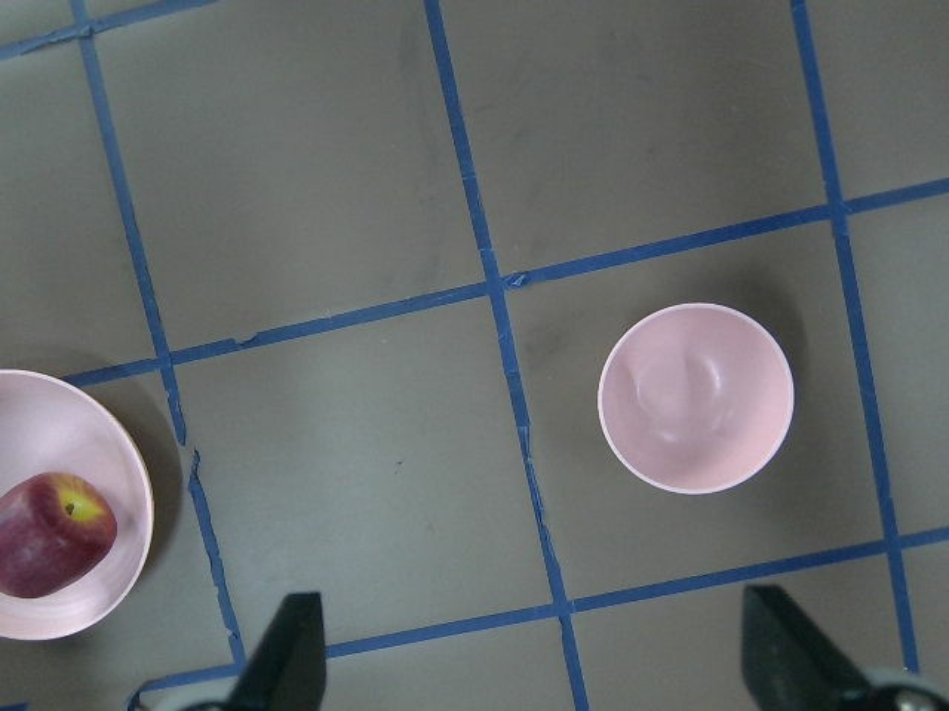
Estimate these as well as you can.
If I pad the canvas so the apple ends up centred, which side needs no padding, left or right?
=> Right
Of the right or left border of the picture, which does the bowl at (697, 384) sit away from?
=> Left
